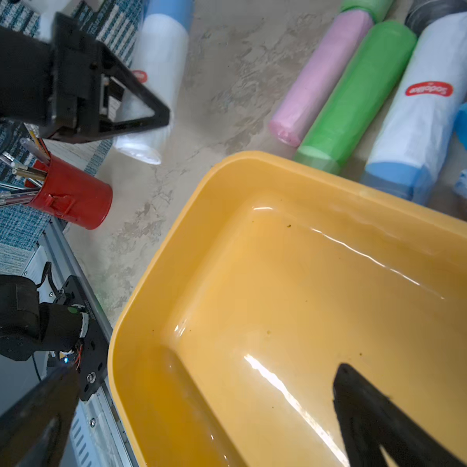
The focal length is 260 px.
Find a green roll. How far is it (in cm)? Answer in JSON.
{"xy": [377, 67], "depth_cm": 22.9}
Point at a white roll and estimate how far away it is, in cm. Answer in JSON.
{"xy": [161, 49], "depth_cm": 24.1}
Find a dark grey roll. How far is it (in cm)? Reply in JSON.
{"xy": [416, 23], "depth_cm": 23.1}
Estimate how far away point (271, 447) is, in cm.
21.7
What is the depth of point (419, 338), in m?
0.184
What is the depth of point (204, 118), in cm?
40.7
